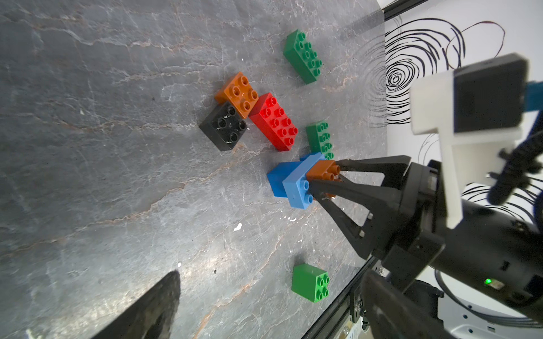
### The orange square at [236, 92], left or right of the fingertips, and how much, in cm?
left: 3 cm

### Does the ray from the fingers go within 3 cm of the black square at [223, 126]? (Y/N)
N

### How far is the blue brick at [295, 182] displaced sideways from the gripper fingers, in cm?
right: 3 cm

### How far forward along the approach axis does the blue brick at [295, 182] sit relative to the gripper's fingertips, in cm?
11 cm

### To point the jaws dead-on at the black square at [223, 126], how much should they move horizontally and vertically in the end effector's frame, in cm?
left: 4 cm, up: 4 cm

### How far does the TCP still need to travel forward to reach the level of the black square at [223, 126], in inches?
4 in

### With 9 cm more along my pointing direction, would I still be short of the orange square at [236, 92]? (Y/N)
Y

